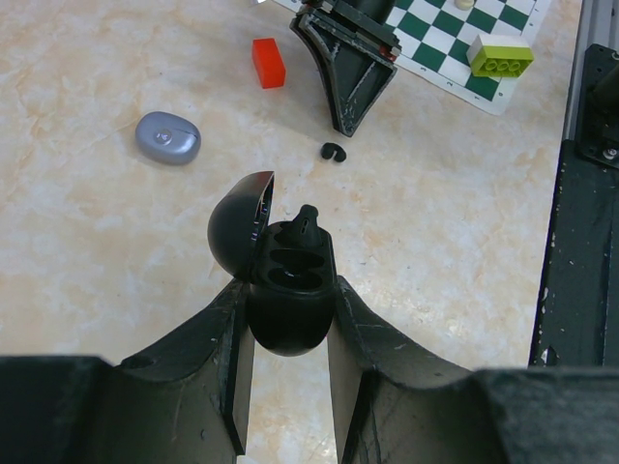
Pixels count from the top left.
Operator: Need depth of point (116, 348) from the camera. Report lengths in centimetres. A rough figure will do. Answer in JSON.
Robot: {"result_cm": 34}
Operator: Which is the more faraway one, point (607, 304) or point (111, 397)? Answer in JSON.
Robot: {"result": "point (607, 304)"}
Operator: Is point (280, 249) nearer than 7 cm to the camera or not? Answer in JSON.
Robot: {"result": false}
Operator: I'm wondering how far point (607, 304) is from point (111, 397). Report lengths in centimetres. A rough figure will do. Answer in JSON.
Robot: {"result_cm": 51}
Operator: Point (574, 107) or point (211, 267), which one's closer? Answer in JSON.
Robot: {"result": "point (211, 267)"}
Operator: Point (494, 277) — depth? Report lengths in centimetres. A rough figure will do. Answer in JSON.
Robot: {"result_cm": 43}
